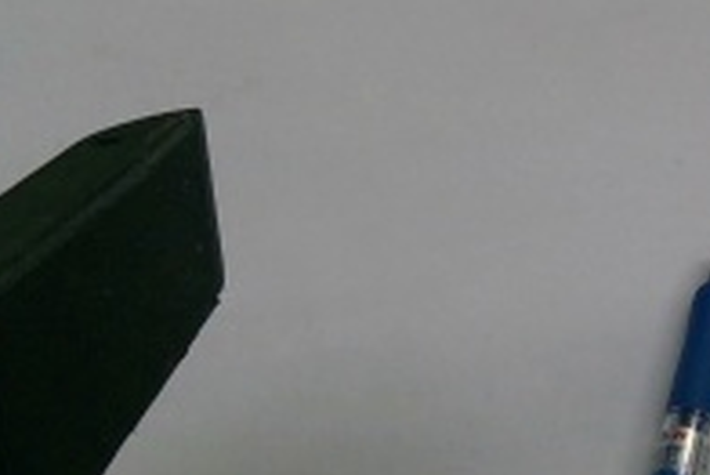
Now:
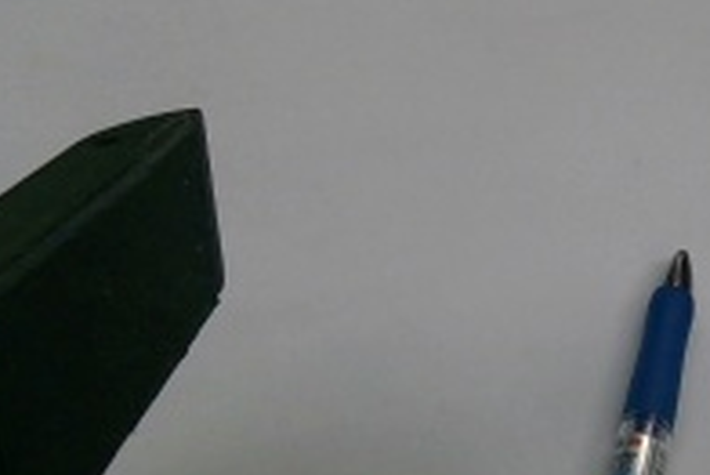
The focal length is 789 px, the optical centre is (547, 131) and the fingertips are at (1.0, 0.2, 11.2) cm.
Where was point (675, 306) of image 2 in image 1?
out of view
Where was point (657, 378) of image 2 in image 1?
[701, 374]
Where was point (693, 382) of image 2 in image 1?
out of view
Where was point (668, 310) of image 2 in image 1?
out of view
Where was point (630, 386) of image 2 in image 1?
[673, 382]
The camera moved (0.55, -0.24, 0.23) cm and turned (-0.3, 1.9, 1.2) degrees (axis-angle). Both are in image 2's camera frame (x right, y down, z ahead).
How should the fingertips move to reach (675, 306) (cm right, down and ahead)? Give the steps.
Same point in image 1: out of view, so can't triangulate
Depth ≈ 19.9 cm
Right of the camera = (x − centre x) × depth ÷ focal length = (675 − 547) × 19.9 ÷ 789 = 3.2 cm
Down from the camera = (y − centre y) × depth ÷ focal length = (306 − 131) × 19.9 ÷ 789 = 4.4 cm
Offset = (right, down, depth) − fingertips = (3.2, 4.4, 19.9) − (1.0, 0.2, 11.2) = (2.2, 4.2, 8.7) cm
Would closing now pinch that exact spot? no
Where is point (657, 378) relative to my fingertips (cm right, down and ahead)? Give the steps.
Same point in image 1: (701, 374)
Lens distortion: small
Without the rotation = (701, 374) rotated by (0.3, -1.9, -1.2) degrees = (679, 365)
Shift in x = 679 − 657 = 22 px
Pixels from centre = 679 − 547 = 132 px
Depth = (focal length × move right − pixels from centre × move ahead) ÷ shift = (789 × 0.55 − 132 × 0.23) ÷ 22 = (433.95 − 30.36) ÷ 22 = 403.59 ÷ 22 = 18.3 cm
Right of the camera = (x − centre x) × depth ÷ focal length = (657 − 547) × 18.3 ÷ 789 = 2.6 cm
Down from the camera = (y − centre y) × depth ÷ focal length = (378 − 131) × 18.3 ÷ 789 = 5.7 cm
Offset = (right, down, depth) − fingertips = (2.6, 5.7, 18.3) − (1.0, 0.2, 11.2) = (1.6, 5.5, 7.1) cm
Would closing now pinch that exact spot? no
